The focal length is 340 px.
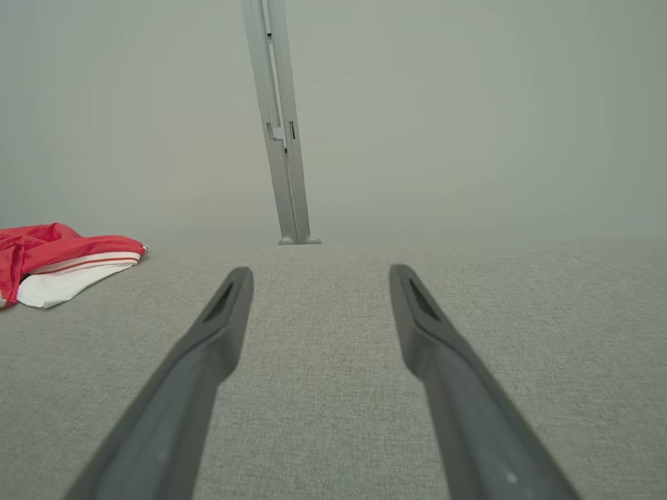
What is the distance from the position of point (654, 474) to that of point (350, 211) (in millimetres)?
638

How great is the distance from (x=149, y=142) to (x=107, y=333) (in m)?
0.58

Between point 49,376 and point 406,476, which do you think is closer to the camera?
point 406,476

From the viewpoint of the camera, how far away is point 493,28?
59.3cm

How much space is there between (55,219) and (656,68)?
138.0 centimetres

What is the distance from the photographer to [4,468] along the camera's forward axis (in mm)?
214

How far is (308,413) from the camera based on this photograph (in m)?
0.24

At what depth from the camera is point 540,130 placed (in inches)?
25.86

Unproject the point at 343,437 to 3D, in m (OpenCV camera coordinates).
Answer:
(0.007, 0.122, 0.222)

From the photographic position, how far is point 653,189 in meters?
0.68

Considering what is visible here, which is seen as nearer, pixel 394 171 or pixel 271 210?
pixel 394 171

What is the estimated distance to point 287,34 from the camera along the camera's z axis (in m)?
0.63

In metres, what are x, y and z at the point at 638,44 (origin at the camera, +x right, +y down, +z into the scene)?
(0.507, -0.342, 0.577)

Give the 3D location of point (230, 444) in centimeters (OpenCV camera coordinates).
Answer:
(-6.8, 12.9, 22.3)

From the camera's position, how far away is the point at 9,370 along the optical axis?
0.961ft

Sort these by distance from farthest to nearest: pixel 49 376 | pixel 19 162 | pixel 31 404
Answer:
pixel 19 162, pixel 49 376, pixel 31 404

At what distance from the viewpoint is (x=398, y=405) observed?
0.24 m

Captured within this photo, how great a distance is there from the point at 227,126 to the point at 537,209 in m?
0.67

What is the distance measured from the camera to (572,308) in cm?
32.3

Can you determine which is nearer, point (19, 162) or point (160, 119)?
point (160, 119)

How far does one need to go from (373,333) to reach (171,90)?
0.69 metres

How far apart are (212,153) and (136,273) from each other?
40.0 cm

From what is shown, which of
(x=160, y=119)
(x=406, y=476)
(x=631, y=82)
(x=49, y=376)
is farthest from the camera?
(x=160, y=119)
